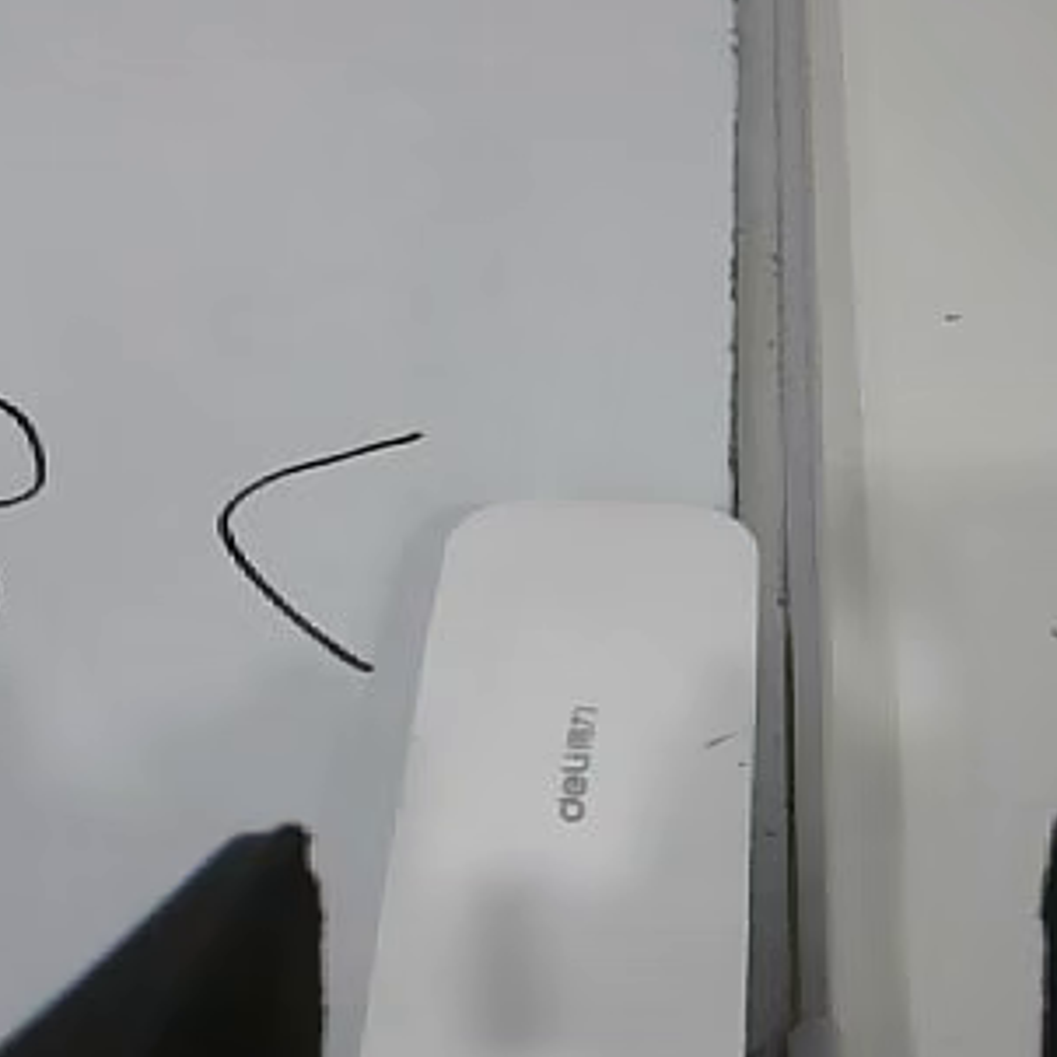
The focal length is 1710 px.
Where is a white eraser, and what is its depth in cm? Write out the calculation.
Position in the image: (568, 845)
Edge pixels: (392, 839), (749, 854)
Span in the image = sqrt((749 - 392)**2 + (854 - 839)**2) = 357 px
Physical span ~ 6.1 cm
Distance = focal length * physical span / span in the image = 1710 * 6.1 / 357 = 29.2 cm
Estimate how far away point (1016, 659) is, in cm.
36.3
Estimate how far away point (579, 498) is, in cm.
37.6
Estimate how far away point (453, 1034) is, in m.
0.277
